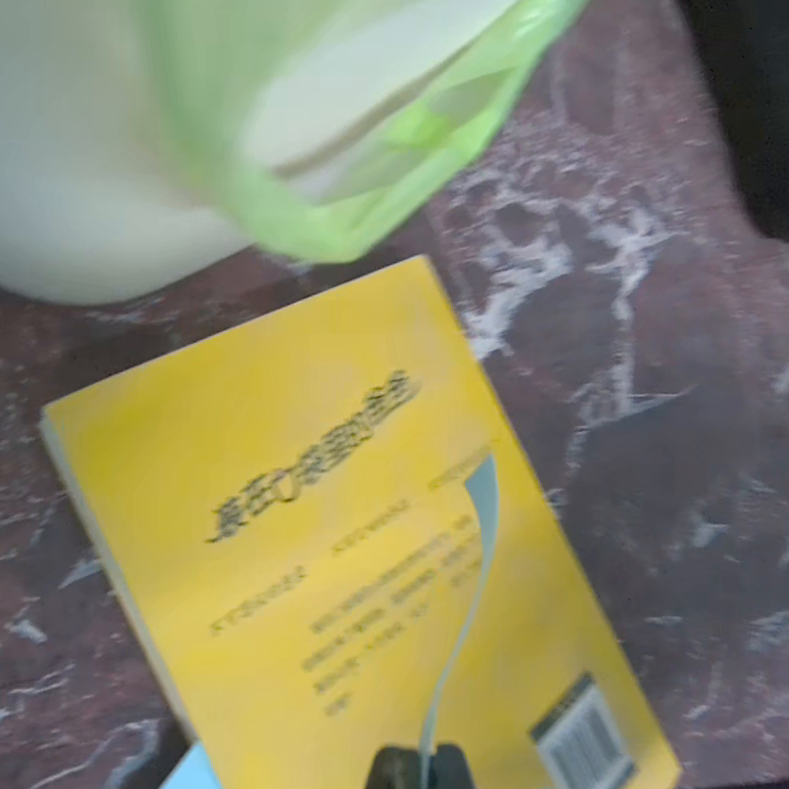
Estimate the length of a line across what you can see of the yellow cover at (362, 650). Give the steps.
True size: about 14.4 cm
Edge pixels: (191, 734), (570, 550)
Apparent size = sqrt((570 - 191)^2 + (734 - 550)^2) = 421 px
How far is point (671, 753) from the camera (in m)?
0.26
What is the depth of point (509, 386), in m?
0.29
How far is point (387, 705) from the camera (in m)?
0.21
